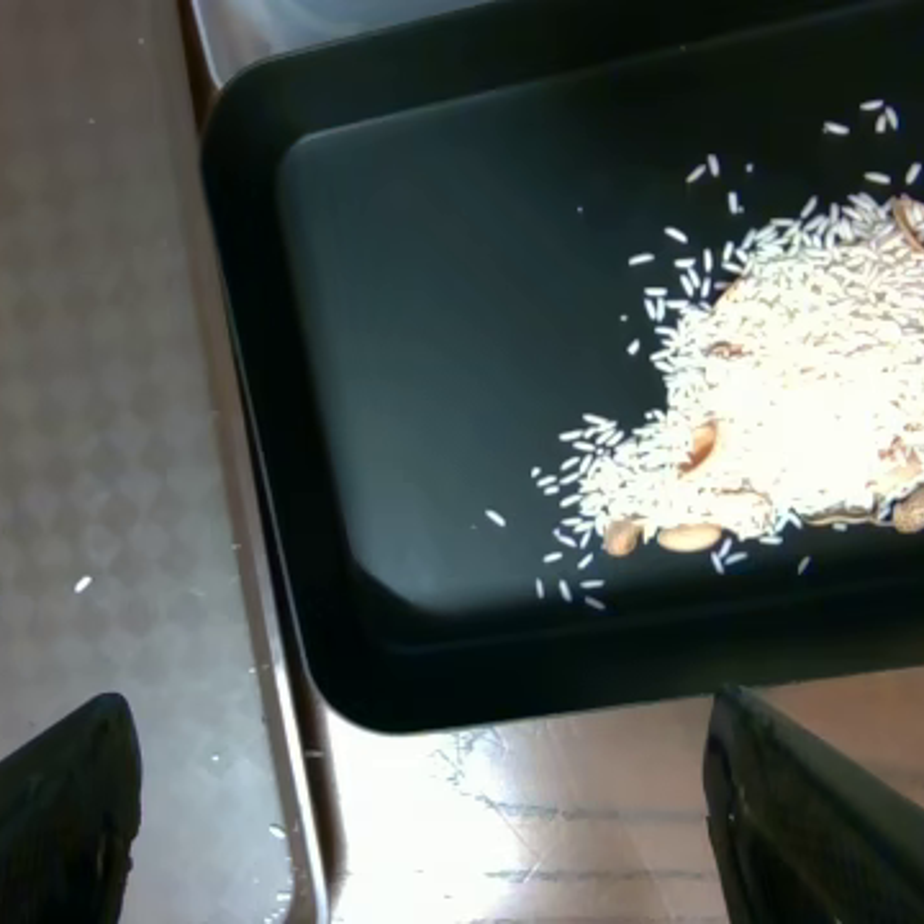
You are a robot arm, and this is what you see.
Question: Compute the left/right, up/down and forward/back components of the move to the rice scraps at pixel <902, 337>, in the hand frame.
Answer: Right by 143 mm, then up by 4 mm, then forward by 162 mm

